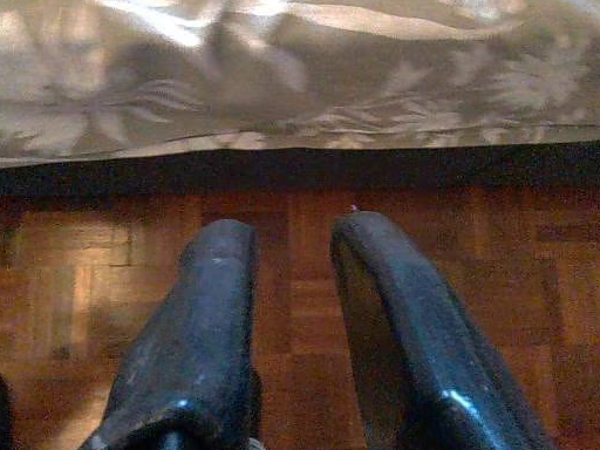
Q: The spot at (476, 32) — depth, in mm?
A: 355
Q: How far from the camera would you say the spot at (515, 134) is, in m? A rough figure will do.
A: 0.51
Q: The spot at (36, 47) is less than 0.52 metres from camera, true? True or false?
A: True.
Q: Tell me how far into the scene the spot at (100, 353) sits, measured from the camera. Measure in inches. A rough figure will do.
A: 25
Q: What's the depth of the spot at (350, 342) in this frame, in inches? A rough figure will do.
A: 4
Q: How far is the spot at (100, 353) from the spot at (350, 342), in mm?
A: 641
